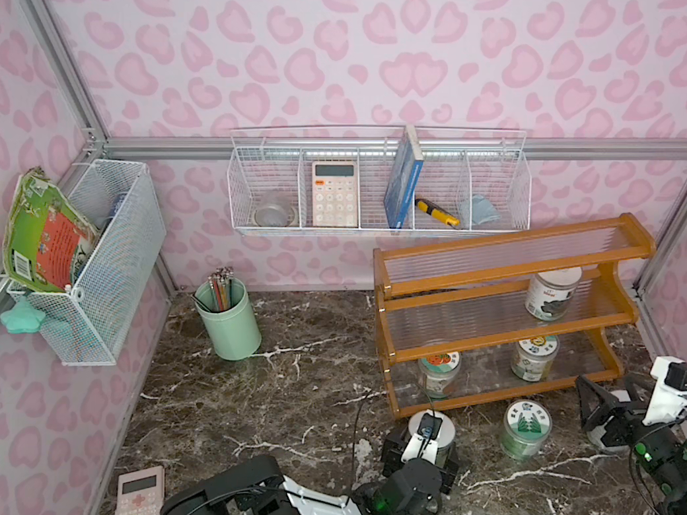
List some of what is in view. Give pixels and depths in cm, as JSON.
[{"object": "coloured pencils in cup", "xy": [220, 281], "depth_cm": 100.2}, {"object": "mint green pencil cup", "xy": [233, 333], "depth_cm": 103.5}, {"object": "clear tape roll in basket", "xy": [277, 213], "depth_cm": 96.0}, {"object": "green red snack packet", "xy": [46, 240], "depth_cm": 74.8}, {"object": "yellow black utility knife", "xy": [433, 211], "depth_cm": 97.0}, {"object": "white mesh side basket", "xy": [87, 323], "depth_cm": 74.2}]
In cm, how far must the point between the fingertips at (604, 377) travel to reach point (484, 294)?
30.0
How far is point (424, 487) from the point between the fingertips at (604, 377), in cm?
32.6
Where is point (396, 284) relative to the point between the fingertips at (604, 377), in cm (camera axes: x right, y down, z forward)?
-31.5, -14.8, 6.9
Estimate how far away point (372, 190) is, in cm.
102.7
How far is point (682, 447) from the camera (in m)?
0.594
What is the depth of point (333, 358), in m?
1.101
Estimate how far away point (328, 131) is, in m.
0.974
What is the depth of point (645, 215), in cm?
111.8
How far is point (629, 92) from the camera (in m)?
0.918
